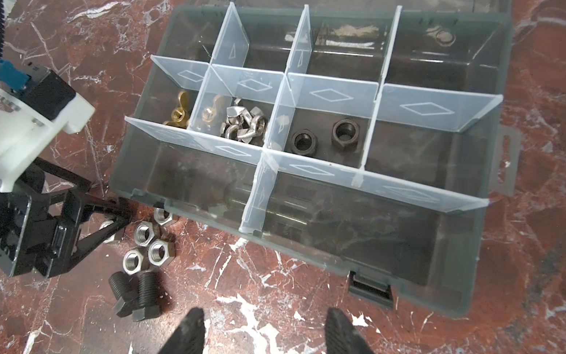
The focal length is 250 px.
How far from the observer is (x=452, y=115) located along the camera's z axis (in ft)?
0.657

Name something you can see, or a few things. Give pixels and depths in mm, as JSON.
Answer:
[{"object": "cells", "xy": [333, 96], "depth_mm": 216}]

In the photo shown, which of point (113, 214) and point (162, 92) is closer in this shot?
point (113, 214)

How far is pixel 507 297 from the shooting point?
194 millimetres

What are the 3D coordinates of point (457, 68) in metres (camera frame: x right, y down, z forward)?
(0.152, -0.089, 0.232)

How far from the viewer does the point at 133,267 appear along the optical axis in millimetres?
250

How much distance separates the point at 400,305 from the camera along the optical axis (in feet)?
0.671

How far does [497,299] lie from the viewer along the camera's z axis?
195 mm

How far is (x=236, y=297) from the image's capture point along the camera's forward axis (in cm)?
22.9

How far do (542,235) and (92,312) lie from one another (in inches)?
16.38

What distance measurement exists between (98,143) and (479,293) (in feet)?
1.379

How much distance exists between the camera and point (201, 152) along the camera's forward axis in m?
0.268

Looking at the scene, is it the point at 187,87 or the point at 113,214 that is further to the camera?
the point at 187,87

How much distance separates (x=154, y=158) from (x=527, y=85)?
13.98 inches

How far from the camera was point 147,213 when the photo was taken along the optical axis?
26.6 cm

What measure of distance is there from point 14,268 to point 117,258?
0.315 ft

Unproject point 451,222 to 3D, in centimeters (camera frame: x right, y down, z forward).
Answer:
(12.6, 3.2, 19.7)

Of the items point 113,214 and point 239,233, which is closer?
point 239,233
